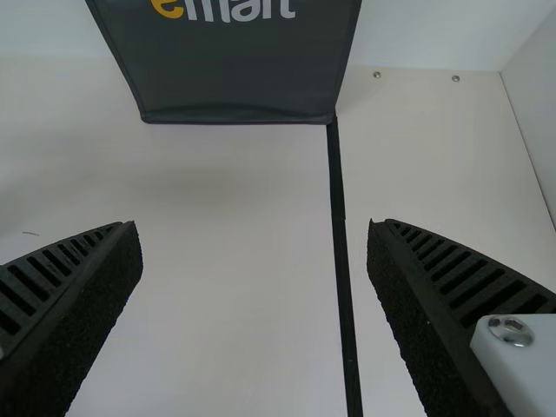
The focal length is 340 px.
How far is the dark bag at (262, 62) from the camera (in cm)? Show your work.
Actual size ≈ 28.9 cm
Opposite edges: (117, 62), (346, 62)
Size in pixels = 346 - 117 = 229 px
Distance = focal length × actual size / size in pixels = 340 × 28.9 / 229 = 42.9 cm
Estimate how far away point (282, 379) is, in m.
0.384
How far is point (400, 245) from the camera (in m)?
0.096
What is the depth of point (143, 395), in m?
0.371
